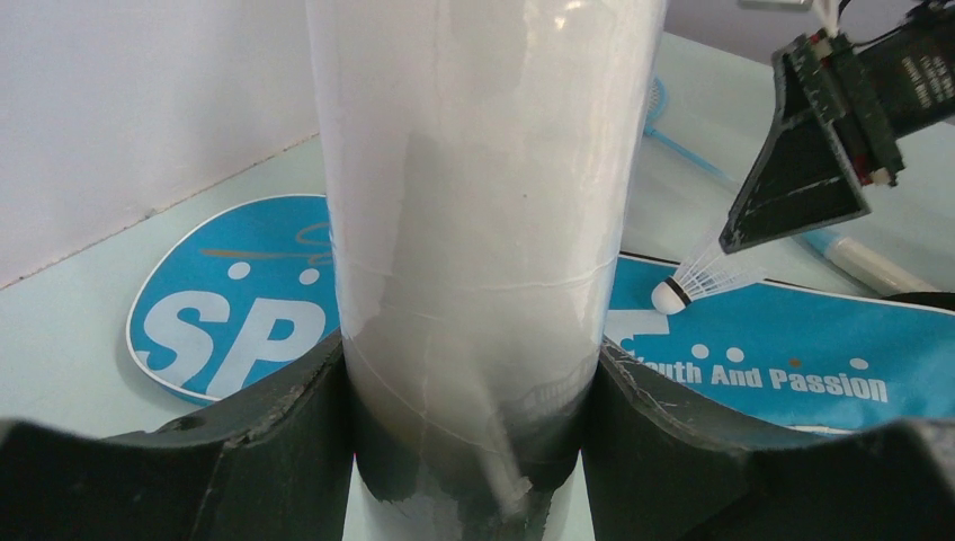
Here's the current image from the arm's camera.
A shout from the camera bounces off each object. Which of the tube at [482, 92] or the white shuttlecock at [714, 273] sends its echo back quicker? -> the tube
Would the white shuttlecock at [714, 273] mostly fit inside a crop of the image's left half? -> no
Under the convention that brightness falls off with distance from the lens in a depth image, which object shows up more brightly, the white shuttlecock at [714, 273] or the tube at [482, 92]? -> the tube
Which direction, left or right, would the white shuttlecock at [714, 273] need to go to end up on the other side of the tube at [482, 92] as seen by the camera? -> left
